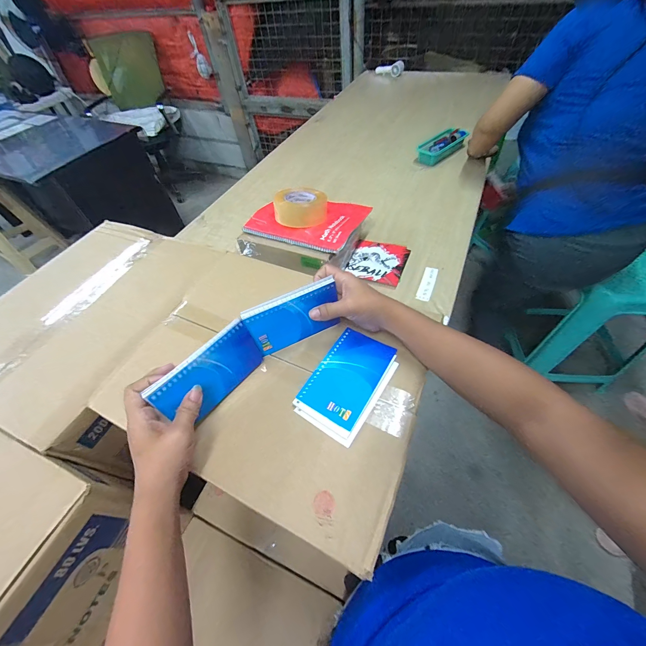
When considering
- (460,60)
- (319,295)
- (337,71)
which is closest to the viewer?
(319,295)

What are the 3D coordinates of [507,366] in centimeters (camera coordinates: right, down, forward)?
(20.3, 4.7, 32.5)

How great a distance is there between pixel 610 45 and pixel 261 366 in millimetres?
1039

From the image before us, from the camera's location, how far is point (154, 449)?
0.941 feet

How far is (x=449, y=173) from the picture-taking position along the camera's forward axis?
1.04 meters

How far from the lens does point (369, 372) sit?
393 mm

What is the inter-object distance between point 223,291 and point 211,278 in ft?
0.16

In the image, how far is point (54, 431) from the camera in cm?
39.2

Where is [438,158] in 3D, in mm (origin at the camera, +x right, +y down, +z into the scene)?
(423, -602, 1079)

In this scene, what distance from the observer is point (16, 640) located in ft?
1.00

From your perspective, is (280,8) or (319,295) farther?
(280,8)

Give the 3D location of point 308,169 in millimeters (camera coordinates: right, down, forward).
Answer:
(-56, -618, 1185)

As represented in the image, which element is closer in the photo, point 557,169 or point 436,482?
point 557,169

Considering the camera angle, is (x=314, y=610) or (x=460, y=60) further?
(x=460, y=60)

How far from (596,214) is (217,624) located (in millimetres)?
1264

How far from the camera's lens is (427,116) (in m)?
1.29

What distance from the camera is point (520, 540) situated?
106.0 centimetres

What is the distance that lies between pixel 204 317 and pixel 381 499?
36.3cm

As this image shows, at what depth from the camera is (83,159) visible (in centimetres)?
186.7

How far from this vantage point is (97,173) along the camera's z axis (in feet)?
6.45

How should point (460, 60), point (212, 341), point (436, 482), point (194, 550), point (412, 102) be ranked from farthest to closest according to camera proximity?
point (460, 60) > point (412, 102) > point (436, 482) > point (194, 550) > point (212, 341)

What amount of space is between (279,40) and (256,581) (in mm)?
2835

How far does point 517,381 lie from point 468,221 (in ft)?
2.27
